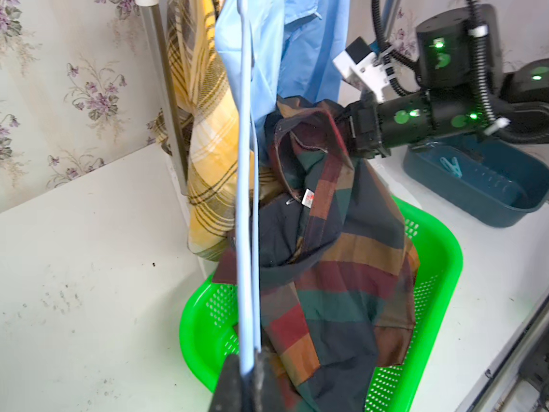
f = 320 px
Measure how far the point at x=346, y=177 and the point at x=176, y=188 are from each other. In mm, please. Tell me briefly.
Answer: The distance is about 381 millimetres.
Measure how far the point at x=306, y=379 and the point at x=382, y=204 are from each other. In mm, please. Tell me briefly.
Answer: The distance is about 215 millimetres.
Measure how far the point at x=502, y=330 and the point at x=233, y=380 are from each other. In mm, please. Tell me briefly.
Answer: The distance is about 583 millimetres.
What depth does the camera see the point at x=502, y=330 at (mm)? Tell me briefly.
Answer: I'd estimate 529 millimetres.
